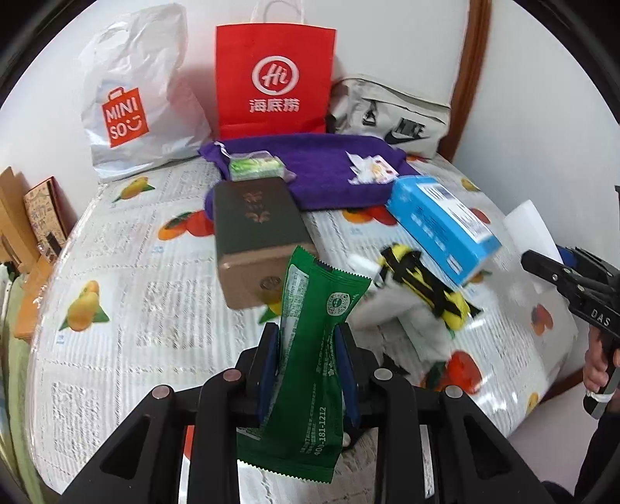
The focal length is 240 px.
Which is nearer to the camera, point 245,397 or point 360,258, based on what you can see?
point 245,397

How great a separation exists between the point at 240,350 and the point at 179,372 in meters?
0.056

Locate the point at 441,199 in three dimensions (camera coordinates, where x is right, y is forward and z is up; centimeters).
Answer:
(18.3, 27.3, 9.5)

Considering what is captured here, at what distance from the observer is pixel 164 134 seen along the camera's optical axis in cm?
31.2

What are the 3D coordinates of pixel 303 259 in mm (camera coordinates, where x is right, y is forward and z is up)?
(-1, 108, 4)

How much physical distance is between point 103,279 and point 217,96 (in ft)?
1.249

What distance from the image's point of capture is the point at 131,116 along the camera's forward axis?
249 mm

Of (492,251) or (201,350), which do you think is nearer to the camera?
(201,350)

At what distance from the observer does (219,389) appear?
6.6 centimetres

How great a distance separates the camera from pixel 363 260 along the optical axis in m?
0.230

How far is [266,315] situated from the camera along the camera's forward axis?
0.210m

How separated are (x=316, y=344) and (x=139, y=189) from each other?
0.399 metres

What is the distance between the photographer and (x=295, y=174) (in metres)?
0.358

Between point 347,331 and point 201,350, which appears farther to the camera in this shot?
point 201,350

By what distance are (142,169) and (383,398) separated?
0.497m

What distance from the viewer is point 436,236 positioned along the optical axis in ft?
0.861

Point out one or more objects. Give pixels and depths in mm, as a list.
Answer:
- fruit-print tablecloth (136, 295): 201 mm
- blue tissue pack (442, 221): 247 mm
- gold-ended dark box (256, 237): 184 mm
- red paper bag (273, 81): 348 mm
- green snack packet (310, 372): 102 mm
- white Miniso bag (136, 105): 237 mm

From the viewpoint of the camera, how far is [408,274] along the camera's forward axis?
0.195 meters
